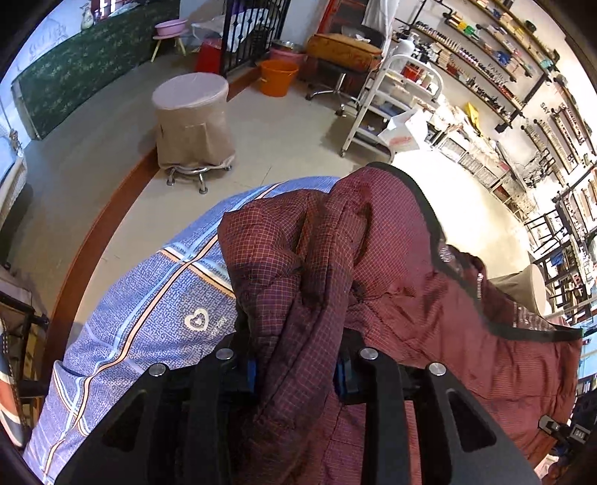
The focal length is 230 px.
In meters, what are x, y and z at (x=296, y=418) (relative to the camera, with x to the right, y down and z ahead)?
(-0.001, 0.059, 0.064)

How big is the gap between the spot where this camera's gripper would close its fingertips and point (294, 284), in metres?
0.04

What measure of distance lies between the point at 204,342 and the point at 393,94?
5.414 ft

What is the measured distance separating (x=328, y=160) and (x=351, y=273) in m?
1.44

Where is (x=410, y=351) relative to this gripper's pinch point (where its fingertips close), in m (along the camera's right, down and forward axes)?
(0.077, 0.035, 0.003)

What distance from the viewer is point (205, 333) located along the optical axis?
0.747ft

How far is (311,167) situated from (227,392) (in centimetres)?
139.4

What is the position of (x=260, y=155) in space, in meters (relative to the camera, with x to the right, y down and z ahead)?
(-0.229, -0.563, 1.289)

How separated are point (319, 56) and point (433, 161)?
1409 mm

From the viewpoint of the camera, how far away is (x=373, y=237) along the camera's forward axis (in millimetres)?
111

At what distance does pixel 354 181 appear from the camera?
0.12m

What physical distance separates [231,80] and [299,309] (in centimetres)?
197.2

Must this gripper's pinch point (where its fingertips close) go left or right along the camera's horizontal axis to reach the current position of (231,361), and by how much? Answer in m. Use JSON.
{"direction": "left", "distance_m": 0.023}

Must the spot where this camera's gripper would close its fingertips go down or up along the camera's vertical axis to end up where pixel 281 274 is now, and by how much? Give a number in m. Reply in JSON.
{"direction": "up", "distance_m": 0.024}

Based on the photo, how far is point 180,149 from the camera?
0.86m

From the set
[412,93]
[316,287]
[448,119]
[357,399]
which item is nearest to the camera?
[357,399]

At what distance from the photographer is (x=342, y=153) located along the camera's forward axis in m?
1.42

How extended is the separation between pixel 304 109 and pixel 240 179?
96.0 cm

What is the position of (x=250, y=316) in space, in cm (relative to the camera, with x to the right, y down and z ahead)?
(-2.0, 2.8, 9.1)

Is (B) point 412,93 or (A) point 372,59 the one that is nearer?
(B) point 412,93

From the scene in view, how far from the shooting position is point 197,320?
232 millimetres

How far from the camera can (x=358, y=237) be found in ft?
0.36

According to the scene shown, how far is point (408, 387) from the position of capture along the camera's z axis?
0.198 feet

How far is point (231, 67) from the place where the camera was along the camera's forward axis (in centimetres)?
133.2

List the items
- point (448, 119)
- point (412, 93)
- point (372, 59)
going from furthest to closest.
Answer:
point (448, 119), point (372, 59), point (412, 93)

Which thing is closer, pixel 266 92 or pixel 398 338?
pixel 398 338
